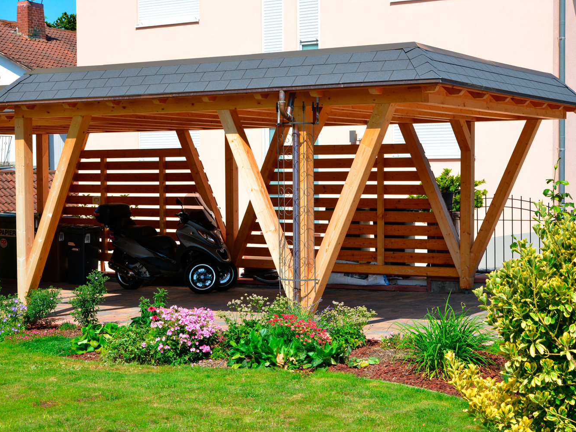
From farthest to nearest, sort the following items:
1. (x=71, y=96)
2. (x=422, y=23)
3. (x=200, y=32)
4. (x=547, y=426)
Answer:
(x=200, y=32)
(x=422, y=23)
(x=71, y=96)
(x=547, y=426)

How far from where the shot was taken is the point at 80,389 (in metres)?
5.57

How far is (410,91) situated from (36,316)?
471 cm

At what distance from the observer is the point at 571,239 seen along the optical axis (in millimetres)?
3884

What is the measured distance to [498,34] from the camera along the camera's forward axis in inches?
633

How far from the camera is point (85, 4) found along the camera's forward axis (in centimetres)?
2197

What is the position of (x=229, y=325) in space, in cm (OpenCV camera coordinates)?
(-54, 102, 668)

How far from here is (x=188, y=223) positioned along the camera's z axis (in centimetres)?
1073

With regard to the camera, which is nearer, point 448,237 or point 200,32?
point 448,237

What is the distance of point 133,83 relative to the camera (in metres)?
7.99

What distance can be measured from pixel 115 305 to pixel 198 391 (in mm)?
4513

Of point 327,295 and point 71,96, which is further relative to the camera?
point 327,295

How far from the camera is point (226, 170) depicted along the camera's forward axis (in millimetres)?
11748

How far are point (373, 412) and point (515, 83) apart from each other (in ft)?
15.2

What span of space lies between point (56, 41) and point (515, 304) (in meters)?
32.6

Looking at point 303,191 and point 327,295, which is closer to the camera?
point 303,191

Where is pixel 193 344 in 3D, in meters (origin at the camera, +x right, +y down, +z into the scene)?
(-0.86, 1.16, 6.54)

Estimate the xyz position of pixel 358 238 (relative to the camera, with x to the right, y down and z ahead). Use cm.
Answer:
(109, 34, 1106)

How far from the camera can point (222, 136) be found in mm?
19528

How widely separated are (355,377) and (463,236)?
5.06m

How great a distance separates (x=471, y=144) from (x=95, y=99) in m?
5.30

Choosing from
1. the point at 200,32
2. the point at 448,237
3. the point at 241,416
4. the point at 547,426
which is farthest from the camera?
the point at 200,32

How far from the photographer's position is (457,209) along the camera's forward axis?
1333 centimetres
